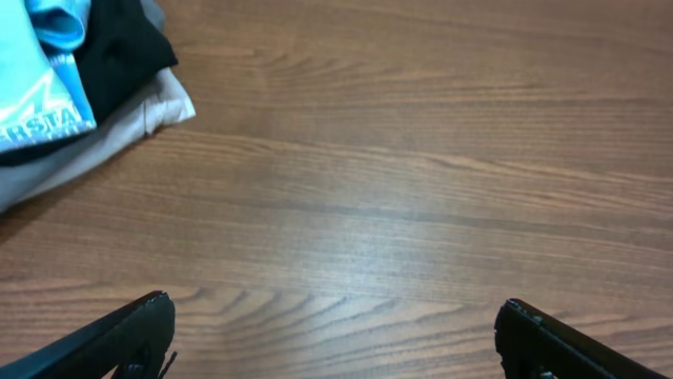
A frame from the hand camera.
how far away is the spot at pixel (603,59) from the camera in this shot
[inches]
The camera is 18.8 in from the spot at pixel (603,59).

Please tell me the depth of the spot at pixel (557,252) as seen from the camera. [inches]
It's 14.3 in away.

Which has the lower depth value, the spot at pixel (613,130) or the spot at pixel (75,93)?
The spot at pixel (75,93), by the look of it.

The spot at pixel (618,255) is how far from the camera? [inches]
It's roughly 14.6 in from the lens.

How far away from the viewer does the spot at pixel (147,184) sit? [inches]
Estimated at 13.4 in.

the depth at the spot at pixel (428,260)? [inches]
Roughly 13.6 in from the viewpoint.

